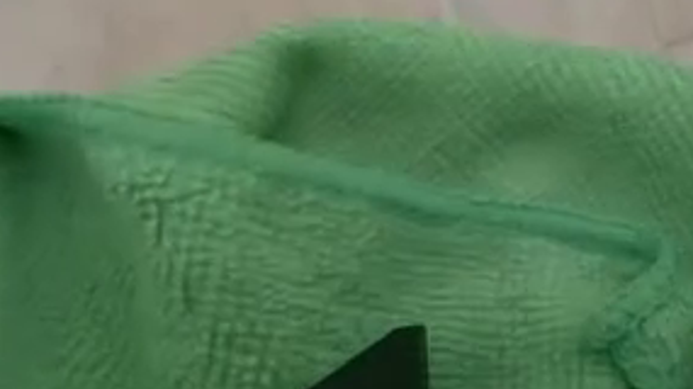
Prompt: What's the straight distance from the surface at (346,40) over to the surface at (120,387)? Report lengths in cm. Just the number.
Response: 5.9

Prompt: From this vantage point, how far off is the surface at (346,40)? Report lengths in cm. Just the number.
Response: 12.2

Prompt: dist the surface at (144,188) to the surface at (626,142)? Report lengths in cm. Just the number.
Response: 6.8

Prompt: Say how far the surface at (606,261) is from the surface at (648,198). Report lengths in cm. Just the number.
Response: 1.1

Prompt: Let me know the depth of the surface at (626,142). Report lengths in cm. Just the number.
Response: 11.0

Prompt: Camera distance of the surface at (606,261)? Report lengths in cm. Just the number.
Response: 10.9

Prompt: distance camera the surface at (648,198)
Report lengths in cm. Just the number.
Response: 10.9

